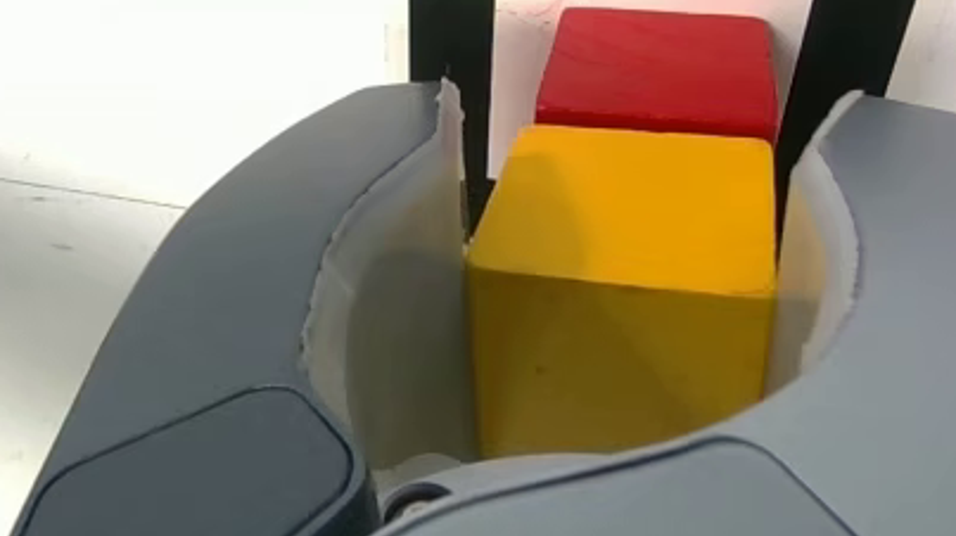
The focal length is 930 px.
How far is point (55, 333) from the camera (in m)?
0.280
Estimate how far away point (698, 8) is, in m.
0.181
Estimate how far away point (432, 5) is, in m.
0.193
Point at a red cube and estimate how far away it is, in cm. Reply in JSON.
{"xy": [658, 67], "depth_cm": 16.3}
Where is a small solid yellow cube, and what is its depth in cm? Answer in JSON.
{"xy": [620, 283], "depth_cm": 11.5}
